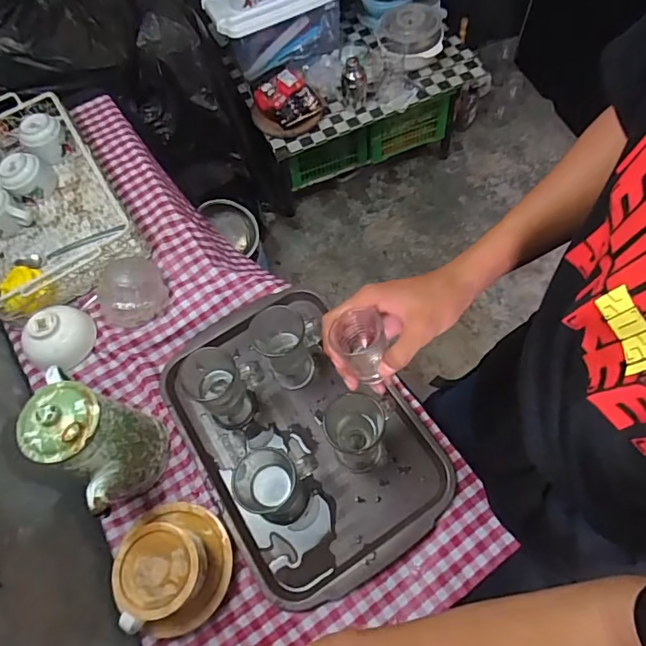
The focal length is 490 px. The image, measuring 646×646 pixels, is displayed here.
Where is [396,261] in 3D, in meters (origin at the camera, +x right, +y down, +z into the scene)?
(0.262, -0.219, 1.755)

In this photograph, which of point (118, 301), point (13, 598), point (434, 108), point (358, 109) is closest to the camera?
point (13, 598)

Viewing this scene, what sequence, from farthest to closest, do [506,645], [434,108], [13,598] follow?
[434,108] → [13,598] → [506,645]

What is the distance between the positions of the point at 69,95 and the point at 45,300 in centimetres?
50.8

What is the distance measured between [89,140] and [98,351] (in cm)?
48.4

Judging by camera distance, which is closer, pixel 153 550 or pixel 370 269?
pixel 153 550

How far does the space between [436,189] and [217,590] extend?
1.636 meters

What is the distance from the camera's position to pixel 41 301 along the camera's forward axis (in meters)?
0.817

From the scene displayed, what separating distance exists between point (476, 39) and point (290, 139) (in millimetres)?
994

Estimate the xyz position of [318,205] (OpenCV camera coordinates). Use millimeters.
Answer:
(-17, -456, 1913)

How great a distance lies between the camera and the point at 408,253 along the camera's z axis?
5.820ft

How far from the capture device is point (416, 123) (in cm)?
174.3

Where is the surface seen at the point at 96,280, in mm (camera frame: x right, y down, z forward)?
(-386, -72, 842)

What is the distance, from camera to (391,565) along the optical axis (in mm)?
651

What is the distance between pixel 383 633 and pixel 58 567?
398 millimetres

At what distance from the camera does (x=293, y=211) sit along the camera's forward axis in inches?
74.85

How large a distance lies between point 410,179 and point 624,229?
1.746 m

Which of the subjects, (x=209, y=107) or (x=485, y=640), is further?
(x=209, y=107)

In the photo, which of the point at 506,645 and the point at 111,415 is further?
the point at 111,415

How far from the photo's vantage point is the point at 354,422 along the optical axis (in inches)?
26.44

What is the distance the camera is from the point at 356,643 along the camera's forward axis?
470mm

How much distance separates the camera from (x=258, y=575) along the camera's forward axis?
0.656m

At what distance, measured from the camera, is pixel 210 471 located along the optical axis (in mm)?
724
